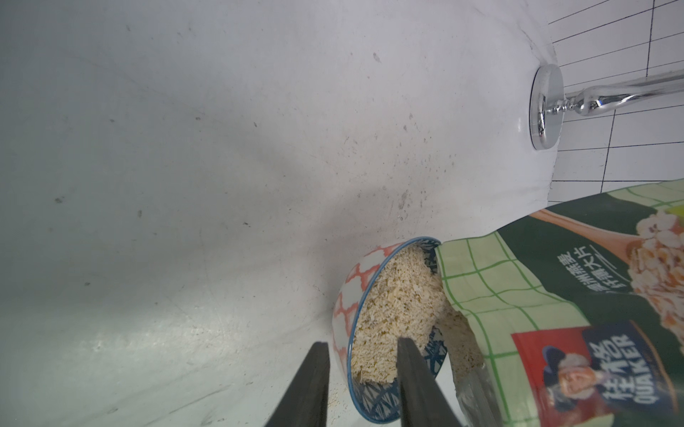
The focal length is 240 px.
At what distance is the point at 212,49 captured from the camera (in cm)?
11.9

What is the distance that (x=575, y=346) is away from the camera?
10.8cm

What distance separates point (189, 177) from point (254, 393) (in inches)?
5.19

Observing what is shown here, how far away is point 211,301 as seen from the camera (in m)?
0.132

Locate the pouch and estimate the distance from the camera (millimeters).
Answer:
[555, 295], 134 millimeters

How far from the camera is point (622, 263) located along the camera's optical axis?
0.133 m

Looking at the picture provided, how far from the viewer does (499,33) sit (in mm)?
324

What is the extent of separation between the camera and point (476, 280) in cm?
15.5

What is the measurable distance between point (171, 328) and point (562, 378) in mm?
182

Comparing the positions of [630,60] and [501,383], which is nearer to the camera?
[501,383]

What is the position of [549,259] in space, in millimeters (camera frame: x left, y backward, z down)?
(-123, -150, 27)

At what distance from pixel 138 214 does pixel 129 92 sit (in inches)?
1.94

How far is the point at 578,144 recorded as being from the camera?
604 mm

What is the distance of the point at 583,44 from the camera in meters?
0.491

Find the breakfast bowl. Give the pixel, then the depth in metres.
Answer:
[346, 307], 0.142 metres

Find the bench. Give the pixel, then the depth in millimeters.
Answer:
(185, 184), 118 millimeters

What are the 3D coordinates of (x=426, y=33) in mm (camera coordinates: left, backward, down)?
(-70, -225, -159)

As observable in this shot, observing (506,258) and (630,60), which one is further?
(630,60)

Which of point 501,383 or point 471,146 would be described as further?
point 471,146
